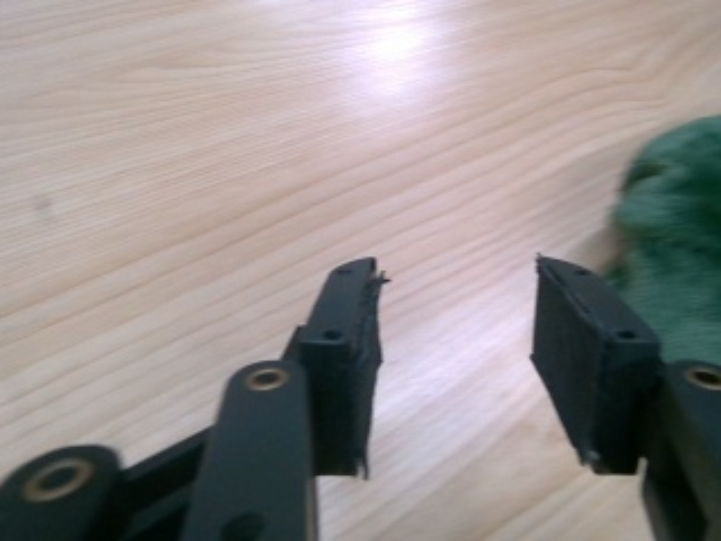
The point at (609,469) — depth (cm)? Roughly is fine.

8 centimetres.

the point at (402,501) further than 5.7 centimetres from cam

Yes.

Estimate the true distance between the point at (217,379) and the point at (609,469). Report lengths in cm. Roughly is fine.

12 centimetres.

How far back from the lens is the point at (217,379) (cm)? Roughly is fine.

16 centimetres.

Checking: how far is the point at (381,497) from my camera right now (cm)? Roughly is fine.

14 centimetres.

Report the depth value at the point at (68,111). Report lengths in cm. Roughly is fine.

22 centimetres.

